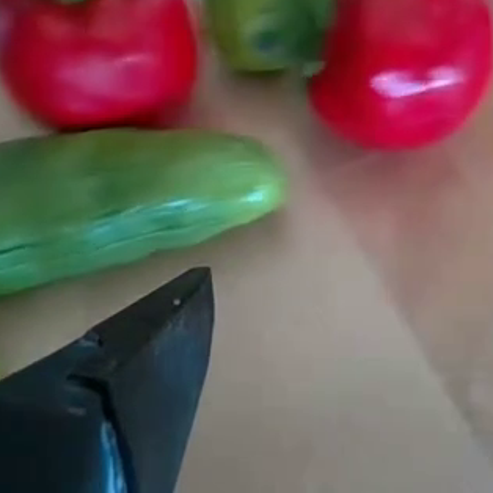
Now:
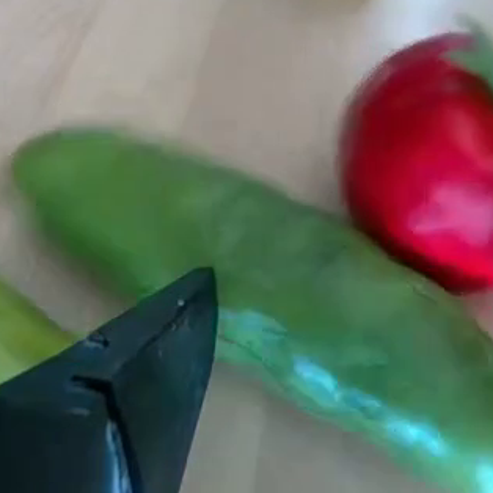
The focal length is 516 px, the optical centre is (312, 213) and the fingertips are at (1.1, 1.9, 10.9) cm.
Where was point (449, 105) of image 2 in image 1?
[32, 15]
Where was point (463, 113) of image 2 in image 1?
[44, 15]
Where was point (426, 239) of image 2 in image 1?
[85, 108]
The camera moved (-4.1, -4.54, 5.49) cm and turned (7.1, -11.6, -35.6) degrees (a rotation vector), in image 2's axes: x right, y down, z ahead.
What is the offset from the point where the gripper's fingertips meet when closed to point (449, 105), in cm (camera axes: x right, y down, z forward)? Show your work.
Match in image 1: (32, 15)
Lens distortion: small
With the camera's turn undone = (32, 15) rotated by (-7.1, 11.6, 35.6) degrees = (287, 9)
Disparity in x = 287 - 449 = -162 px
Pixels from centre = 287 - 312 = -25 px
Depth = (focal length * move right - pixels from centre * move ahead) / disparity = (516 * (-4.1) - (-25) * 5.49) / (-162) = (-2115.6 - (-137.25)) / (-162) = -1978.35 / (-162) = 12.2 cm
Right of the camera = (x - centre x) * depth / focal length = (449 - 312) * 12.2 / 516 = 3.2 cm
Down from the camera = (y - centre y) * depth / focal length = (105 - 213) * 12.2 / 516 = -2.6 cm
Offset = (right, down, depth) - fingertips = (3.2, -2.6, 12.2) - (1.1, 1.9, 10.9) = (2.1, -4.5, 1.3) cm
If I closed now, would that point be between the fingertips? no
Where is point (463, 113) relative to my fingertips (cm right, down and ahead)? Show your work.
Match in image 1: (44, 15)
Lens distortion: small
With the camera's turn undone = (44, 15) rotated by (-7.1, 11.6, 35.6) degrees = (295, 15)
Disparity in x = 295 - 463 = -168 px
Pixels from centre = 295 - 312 = -17 px
Depth = (focal length * move right - pixels from centre * move ahead) / disparity = (516 * (-4.1) - (-17) * 5.49) / (-168) = (-2115.6 - (-93.33)) / (-168) = -2022.27 / (-168) = 12.0 cm
Right of the camera = (x - centre x) * depth / focal length = (463 - 312) * 12.0 / 516 = 3.5 cm
Down from the camera = (y - centre y) * depth / focal length = (113 - 213) * 12.0 / 516 = -2.3 cm
Offset = (right, down, depth) - fingertips = (3.5, -2.3, 12.0) - (1.1, 1.9, 10.9) = (2.4, -4.2, 1.1) cm
If I closed now, would that point be between the fingertips? no
